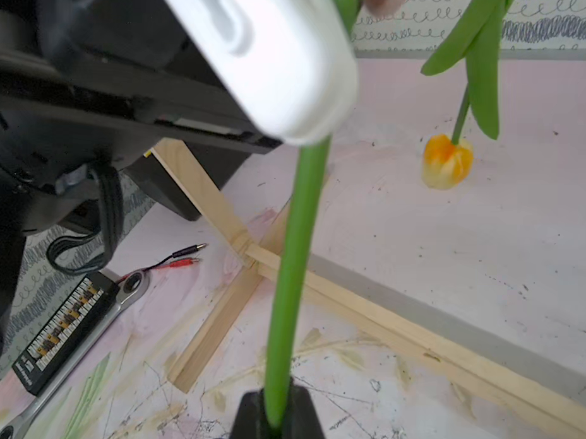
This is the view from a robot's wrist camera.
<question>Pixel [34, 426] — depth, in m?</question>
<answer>0.483 metres</answer>
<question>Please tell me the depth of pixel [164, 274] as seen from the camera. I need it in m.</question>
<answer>0.540 metres</answer>
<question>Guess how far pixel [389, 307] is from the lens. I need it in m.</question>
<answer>0.387 metres</answer>
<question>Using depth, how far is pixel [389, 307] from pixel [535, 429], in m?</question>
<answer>0.127 metres</answer>
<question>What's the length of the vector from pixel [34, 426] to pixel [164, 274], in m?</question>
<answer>0.204 metres</answer>
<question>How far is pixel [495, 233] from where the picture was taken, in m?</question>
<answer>0.386 metres</answer>
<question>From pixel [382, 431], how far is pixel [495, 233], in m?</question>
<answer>0.181 metres</answer>
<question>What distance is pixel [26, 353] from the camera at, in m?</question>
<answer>0.534 metres</answer>
